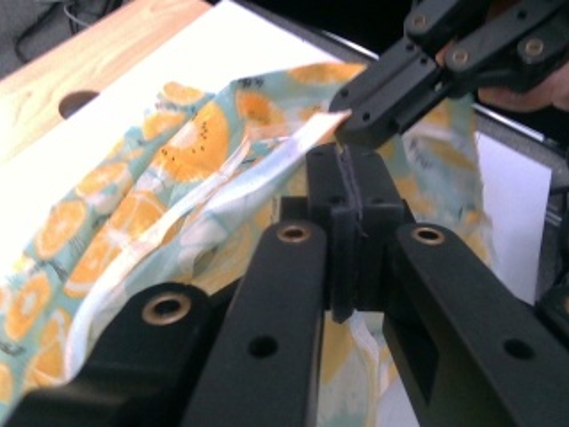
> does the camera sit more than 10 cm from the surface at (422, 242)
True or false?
false
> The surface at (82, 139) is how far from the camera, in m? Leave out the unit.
0.383
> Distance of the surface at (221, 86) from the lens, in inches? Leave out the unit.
18.2
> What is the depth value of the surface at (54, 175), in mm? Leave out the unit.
355
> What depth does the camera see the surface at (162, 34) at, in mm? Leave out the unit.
511
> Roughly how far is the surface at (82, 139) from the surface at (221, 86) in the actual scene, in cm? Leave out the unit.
16.3
